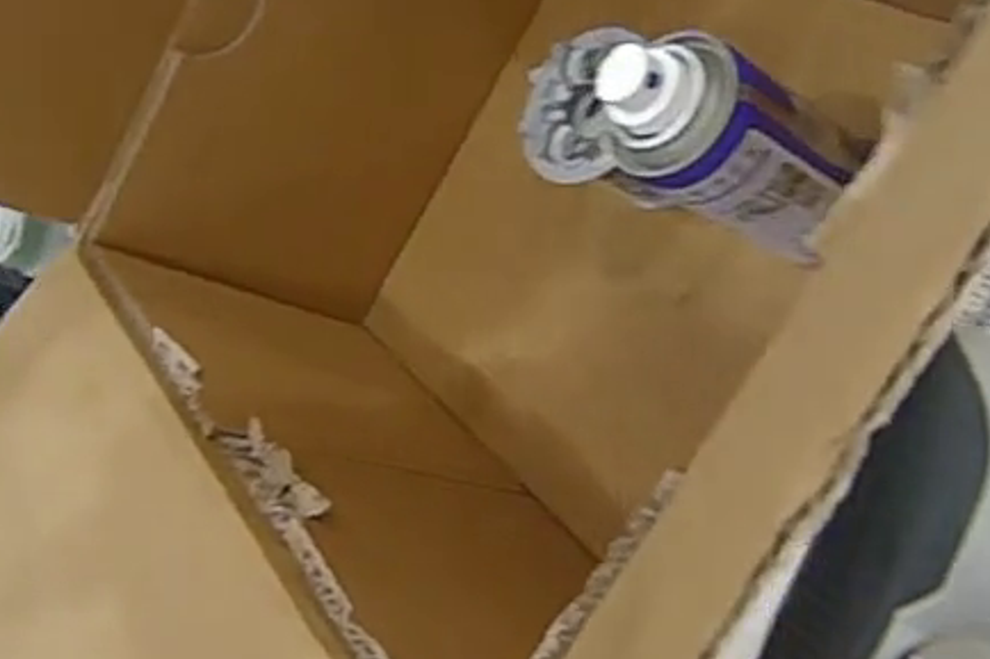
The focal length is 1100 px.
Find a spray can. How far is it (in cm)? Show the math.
Pixel: (706, 135)
Edge pixels: (679, 207), (751, 65)
Size in pixels = sqrt((751 - 679)^2 + (207 - 65)^2) = 159 px
Physical size: about 4.5 cm
Depth = focal length * physical size / size in pixels = 1100 * 4.5 / 159 = 31.1 cm
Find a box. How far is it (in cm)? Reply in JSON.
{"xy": [350, 511], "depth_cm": 33.7}
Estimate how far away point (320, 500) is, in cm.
32.7
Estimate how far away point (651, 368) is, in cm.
40.4
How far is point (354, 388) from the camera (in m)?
0.443
